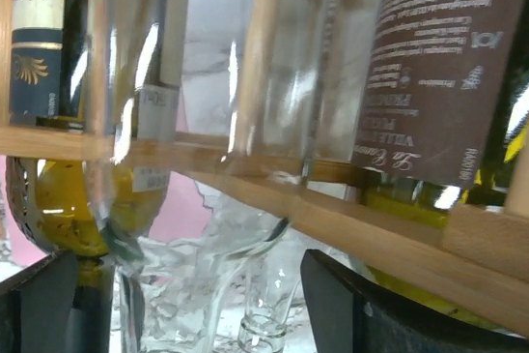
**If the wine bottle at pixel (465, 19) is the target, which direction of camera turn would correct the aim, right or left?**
right

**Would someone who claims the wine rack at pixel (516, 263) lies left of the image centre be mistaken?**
yes

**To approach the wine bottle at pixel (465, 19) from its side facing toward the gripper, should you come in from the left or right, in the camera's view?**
left

